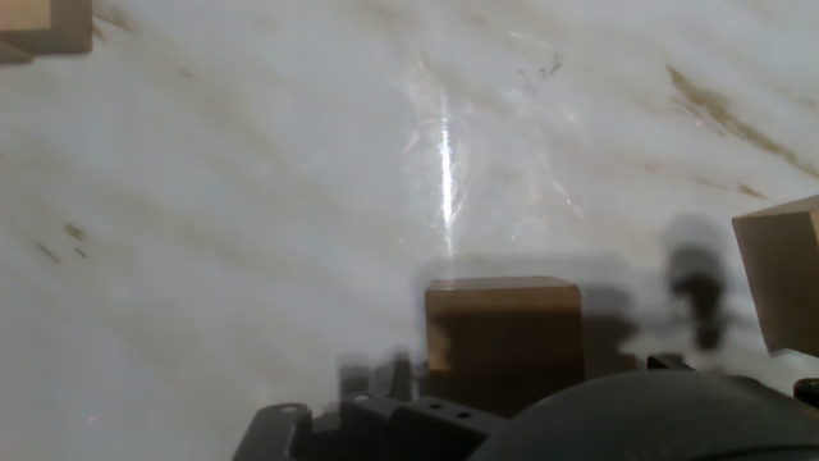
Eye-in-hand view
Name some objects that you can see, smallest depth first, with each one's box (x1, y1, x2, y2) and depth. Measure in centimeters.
- brown wooden block: [426, 277, 584, 416], 21.1 cm
- brown wooden block: [733, 196, 819, 356], 23.4 cm
- brown wooden block: [0, 41, 33, 64], 27.9 cm

